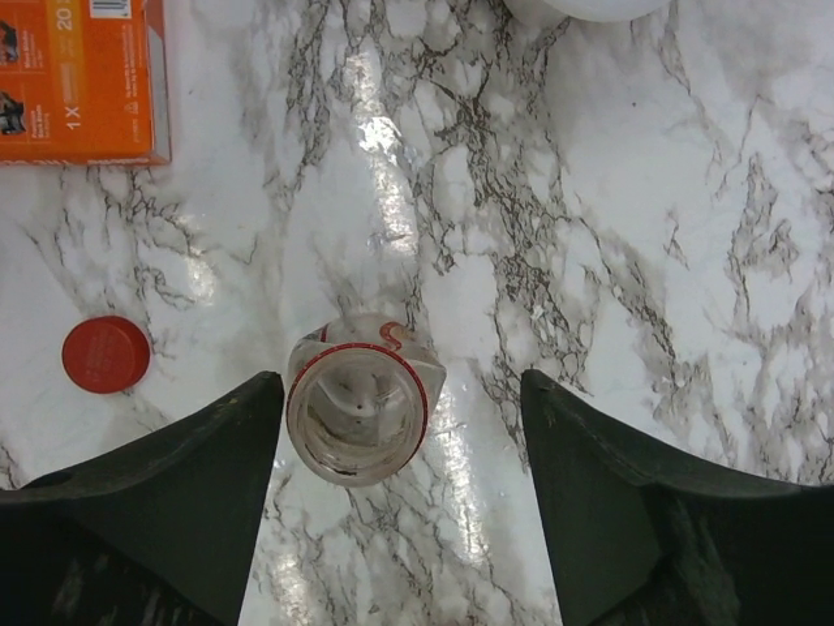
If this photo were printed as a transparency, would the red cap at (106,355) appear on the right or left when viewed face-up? left
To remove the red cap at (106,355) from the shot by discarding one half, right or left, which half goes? left
